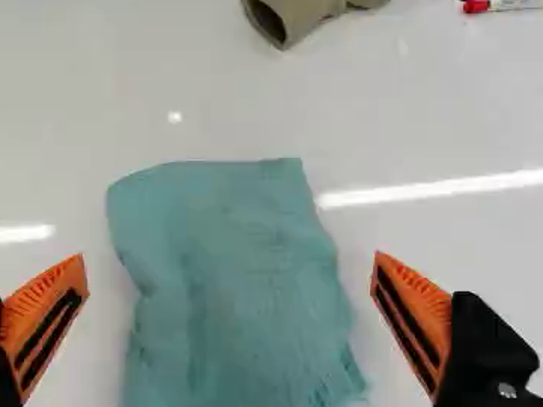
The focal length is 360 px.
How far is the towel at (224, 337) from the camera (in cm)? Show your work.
Real span ≈ 16.2 cm
Edges: (129, 338), (353, 336)
Span in the image = √((353 − 129)² + (338 − 336)²) = 224 px
Depth = focal length × real span / span in the image = 360 × 16.2 / 224 = 26.0 cm
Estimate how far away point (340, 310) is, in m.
0.264
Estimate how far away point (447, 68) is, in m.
0.411
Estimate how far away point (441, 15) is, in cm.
45.5
